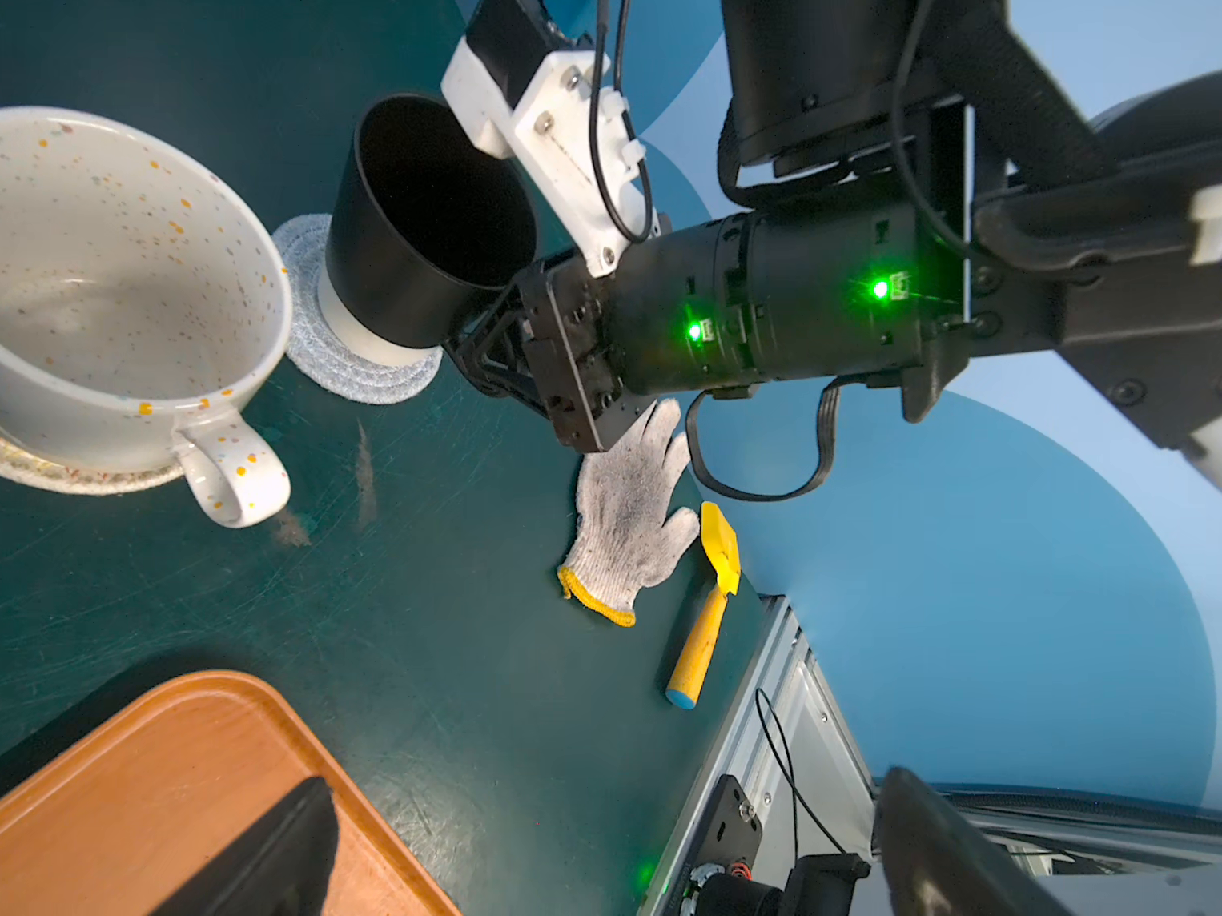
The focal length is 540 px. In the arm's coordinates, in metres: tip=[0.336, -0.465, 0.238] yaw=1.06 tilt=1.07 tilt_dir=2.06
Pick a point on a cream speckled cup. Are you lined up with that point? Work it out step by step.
Cream speckled cup: pixel (101, 283)
Going straight down, the gripper lands at: (251, 740)
Error right in the image ≈ -0.093 m
Error up in the image ≈ 0.172 m
Image right, in the arm's axes = (cos(yaw), sin(yaw)) = (cos(1.06), sin(1.06)) = (0.489, 0.872)
Image up, in the arm's axes = (-sin(yaw), cos(yaw)) = (-0.872, 0.489)
Move = error right · image right + error up · image up = -0.093 · (0.489, 0.872) + 0.172 · (-0.872, 0.489) = (-0.195, 0.003) m
New position = tip + move = (0.336, -0.465) + (-0.195, 0.003) = (0.141, -0.462) m
Distance to move = √((-0.195)² + 0.003²) = 0.195 m
Lined up (within 0.02 m)? 0.195 ≥ 0.02, so no
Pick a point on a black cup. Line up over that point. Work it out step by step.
Black cup: pixel (400, 287)
Going straight down, the gripper lands at: (251, 740)
Error right in the image ≈ 0.000 m
Error up in the image ≈ 0.176 m
Image right, in the arm's axes = (cos(yaw), sin(yaw)) = (cos(1.06), sin(1.06)) = (0.489, 0.872)
Image up, in the arm's axes = (-sin(yaw), cos(yaw)) = (-0.872, 0.489)
Move = error right · image right + error up · image up = 0.000 · (0.489, 0.872) + 0.176 · (-0.872, 0.489) = (-0.153, 0.086) m
New position = tip + move = (0.336, -0.465) + (-0.153, 0.086) = (0.183, -0.379) m
Distance to move = √((-0.153)² + 0.086²) = 0.176 m
Lined up already (within 0.02 m)? 0.176 ≥ 0.02, so no
